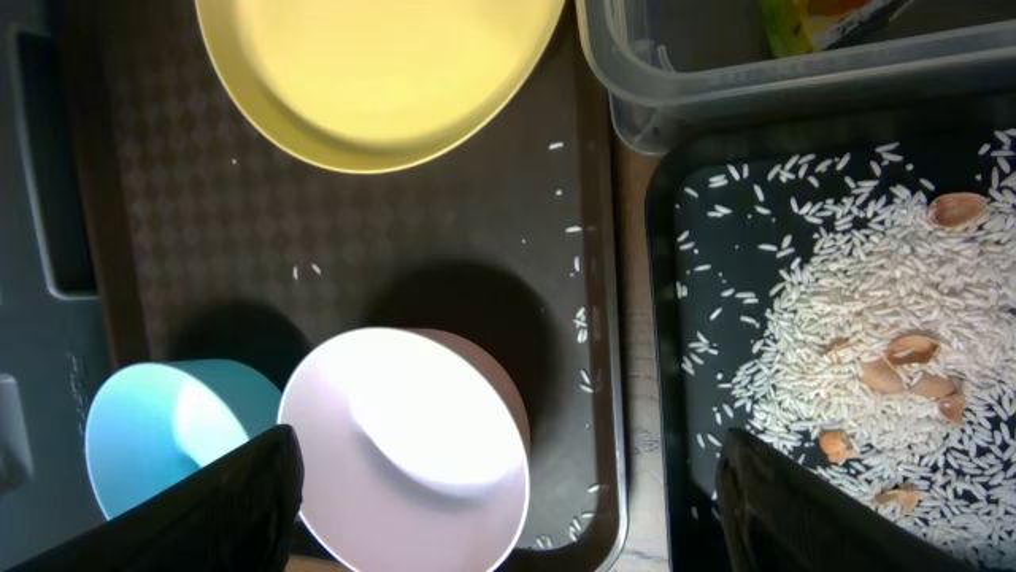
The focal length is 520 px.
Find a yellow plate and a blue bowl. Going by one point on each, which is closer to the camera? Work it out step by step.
Yellow plate: pixel (369, 80), depth ≈ 24.3 cm
Blue bowl: pixel (178, 412), depth ≈ 30.2 cm
Comparison: 24.3 < 30.2
Closer to the camera: yellow plate
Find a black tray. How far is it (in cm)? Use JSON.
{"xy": [435, 240], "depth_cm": 24.7}
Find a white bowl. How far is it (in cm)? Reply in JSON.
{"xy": [404, 412], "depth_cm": 26.3}
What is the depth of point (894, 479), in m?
0.202
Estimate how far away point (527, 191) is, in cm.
23.0
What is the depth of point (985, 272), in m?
0.182
